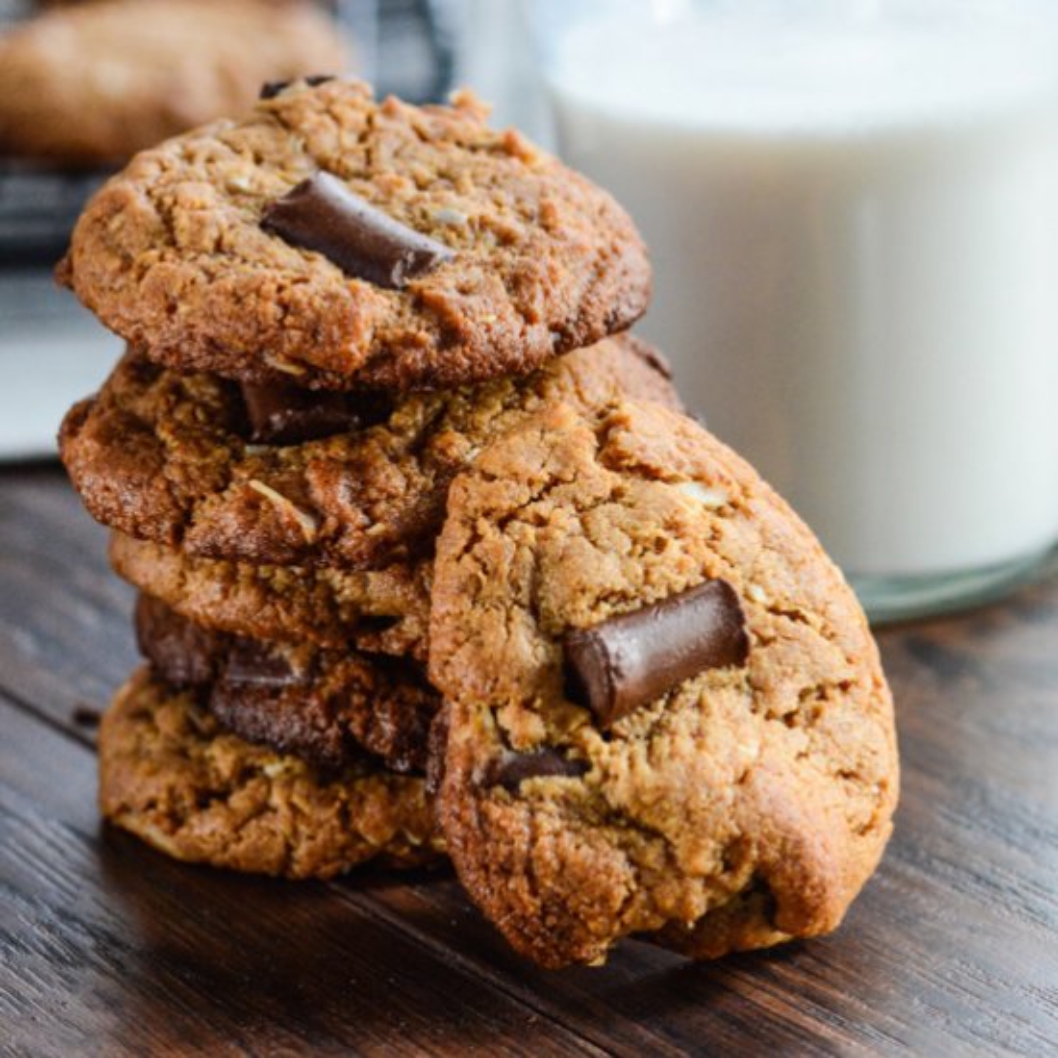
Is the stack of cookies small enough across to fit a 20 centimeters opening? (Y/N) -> Y
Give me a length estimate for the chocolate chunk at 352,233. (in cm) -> about 2.0 centimeters
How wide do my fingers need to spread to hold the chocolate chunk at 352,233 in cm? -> about 0.8 centimeters
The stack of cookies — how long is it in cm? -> about 12.0 centimeters
